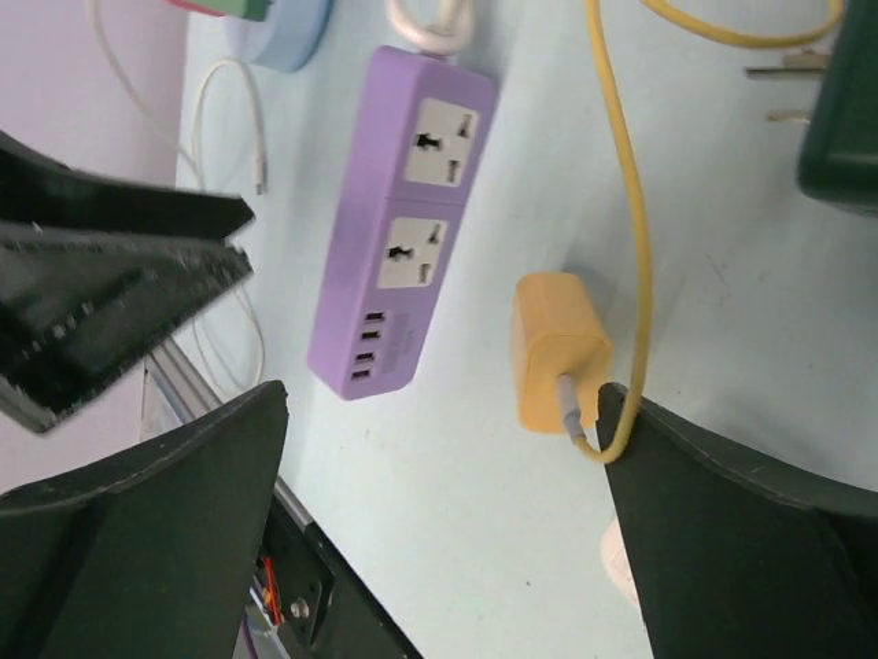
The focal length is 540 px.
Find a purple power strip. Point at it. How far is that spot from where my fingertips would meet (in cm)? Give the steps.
Where the fingertips would meet: pixel (435, 385), depth ≈ 14.9 cm
Purple power strip: pixel (425, 117), depth ≈ 21.2 cm
Forward = object depth - fingertip depth = 21.2 - 14.9 = 6.3 cm
Right of the fingertips ≈ -0.4 cm
Down from the fingertips ≈ -9.9 cm
Straight-line distance = √(forward² + right² + down²) = √(6.3² + (-0.4)² + (-9.9)²) = 11.7 cm
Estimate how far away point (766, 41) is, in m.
0.161
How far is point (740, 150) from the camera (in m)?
0.168
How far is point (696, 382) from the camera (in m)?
0.183
